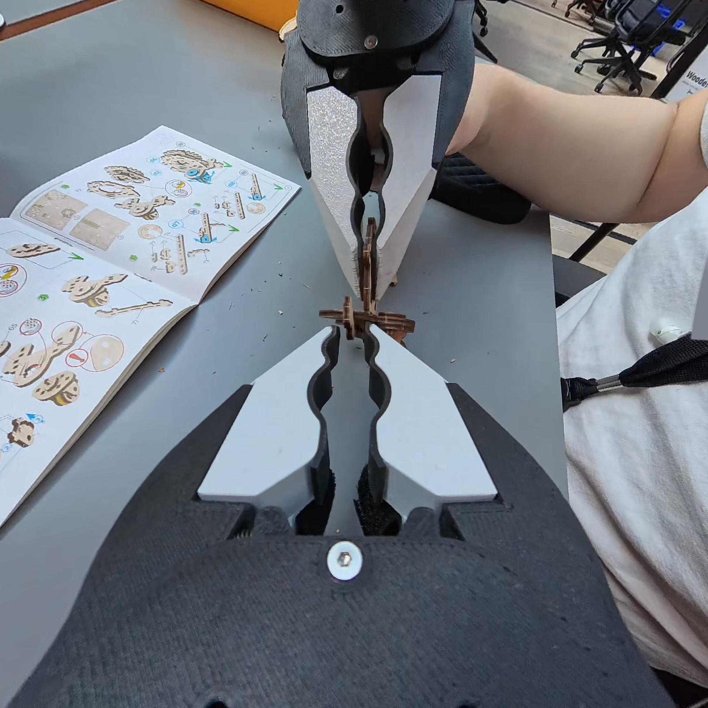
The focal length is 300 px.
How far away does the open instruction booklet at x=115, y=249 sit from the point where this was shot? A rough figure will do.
About 0.20 meters.
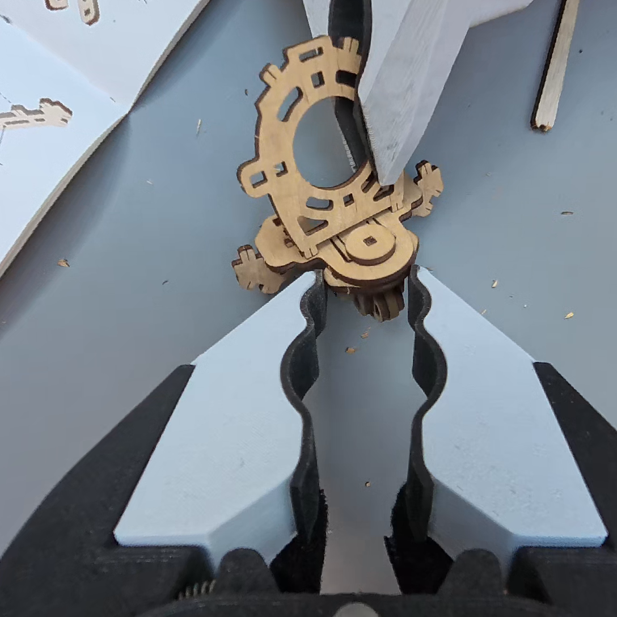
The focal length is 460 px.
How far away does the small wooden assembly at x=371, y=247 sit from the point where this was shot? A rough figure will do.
About 0.13 meters.
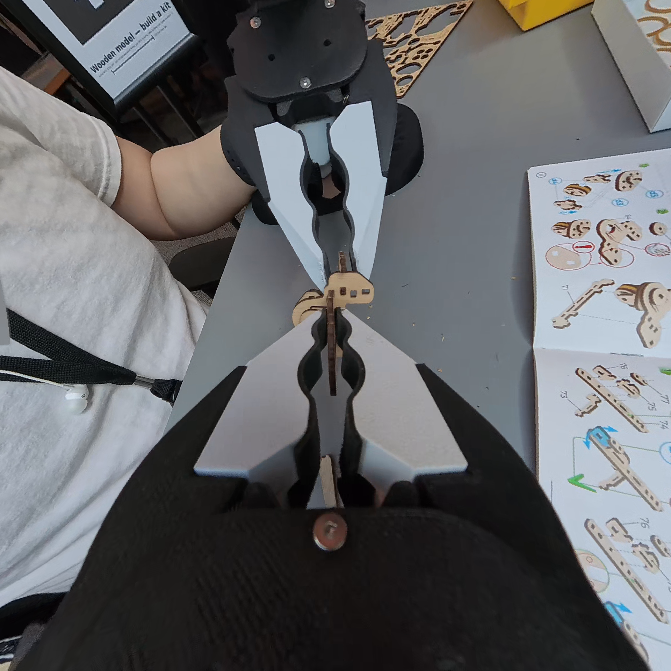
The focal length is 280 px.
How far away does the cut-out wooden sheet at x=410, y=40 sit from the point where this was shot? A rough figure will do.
About 0.36 meters.
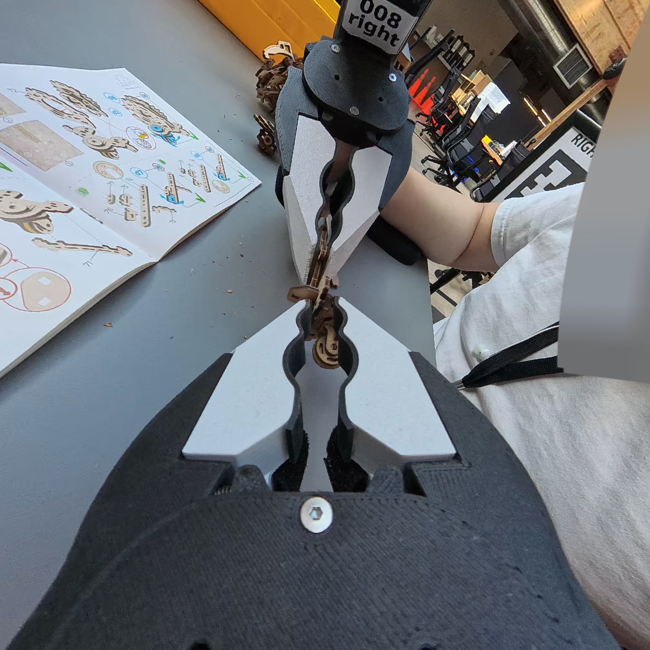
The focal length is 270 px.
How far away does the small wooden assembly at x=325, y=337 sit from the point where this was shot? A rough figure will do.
About 0.15 meters.
